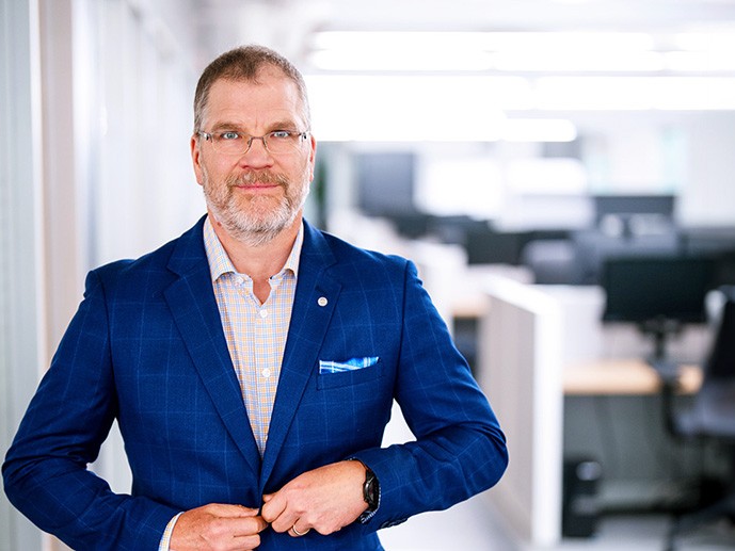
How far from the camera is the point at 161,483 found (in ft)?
4.31

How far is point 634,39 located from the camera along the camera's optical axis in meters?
5.63

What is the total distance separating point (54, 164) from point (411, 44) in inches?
169

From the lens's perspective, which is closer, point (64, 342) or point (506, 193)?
point (64, 342)

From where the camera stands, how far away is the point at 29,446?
1.26 metres

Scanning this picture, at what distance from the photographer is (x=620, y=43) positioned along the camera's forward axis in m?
5.68

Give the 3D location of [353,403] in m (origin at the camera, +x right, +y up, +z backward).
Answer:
(-0.02, -0.19, -1.33)

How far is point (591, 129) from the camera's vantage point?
13.2m

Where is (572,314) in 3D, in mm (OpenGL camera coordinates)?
(1008, -194, -4328)

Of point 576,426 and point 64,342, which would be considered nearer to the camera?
point 64,342

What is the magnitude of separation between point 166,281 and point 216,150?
220mm

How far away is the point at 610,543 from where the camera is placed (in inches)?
154

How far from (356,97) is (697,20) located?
356 centimetres

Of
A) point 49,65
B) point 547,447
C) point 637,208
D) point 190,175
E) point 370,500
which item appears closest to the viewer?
point 370,500

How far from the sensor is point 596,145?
17.1 meters

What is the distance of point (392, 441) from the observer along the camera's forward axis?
16.1 ft

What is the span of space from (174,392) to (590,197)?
8016mm

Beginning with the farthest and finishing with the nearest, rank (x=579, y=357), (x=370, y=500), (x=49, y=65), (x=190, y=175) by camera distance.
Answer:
(x=190, y=175) → (x=579, y=357) → (x=49, y=65) → (x=370, y=500)

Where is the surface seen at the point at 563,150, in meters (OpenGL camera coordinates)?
(4.20, 2.67, -18.85)

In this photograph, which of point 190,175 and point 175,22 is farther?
point 190,175

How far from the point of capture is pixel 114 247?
116 inches

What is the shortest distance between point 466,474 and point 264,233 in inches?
18.5

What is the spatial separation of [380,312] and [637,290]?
312 cm
